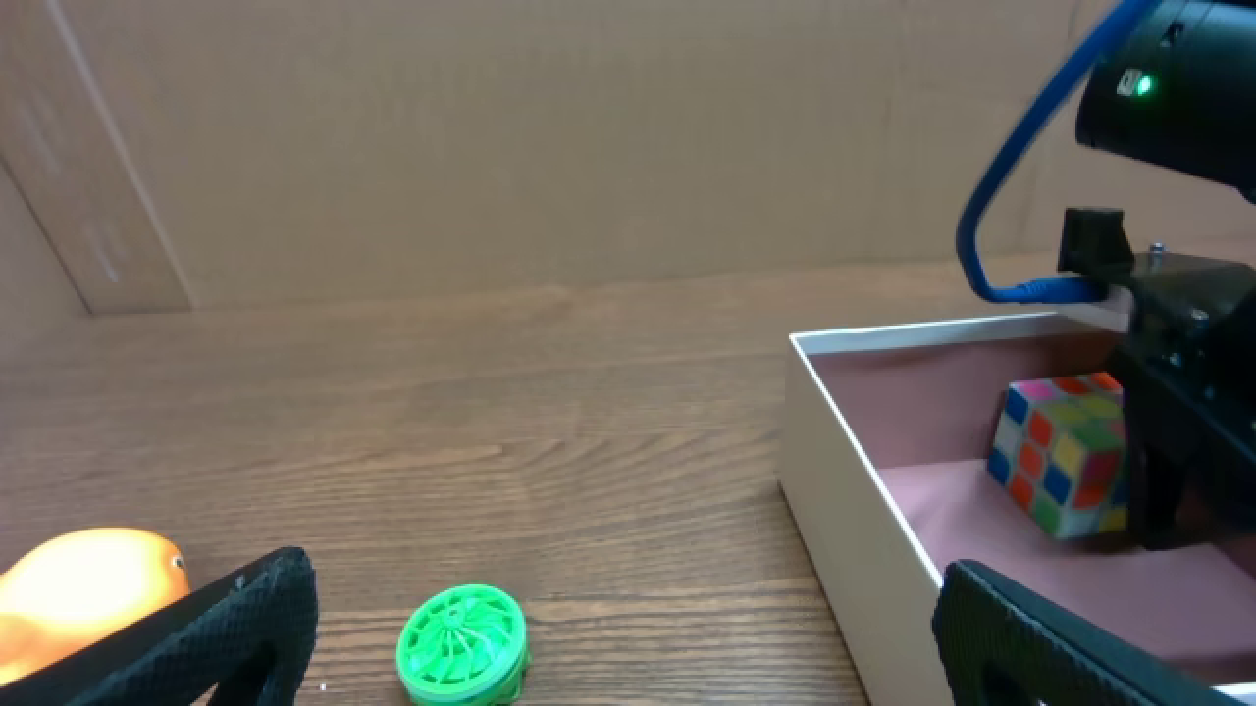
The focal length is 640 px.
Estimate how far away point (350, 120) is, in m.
0.523
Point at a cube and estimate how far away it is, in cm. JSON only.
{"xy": [1056, 453], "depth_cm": 29.5}
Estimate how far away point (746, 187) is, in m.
0.565
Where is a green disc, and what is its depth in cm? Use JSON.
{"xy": [464, 636], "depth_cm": 25.0}
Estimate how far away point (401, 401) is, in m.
0.445
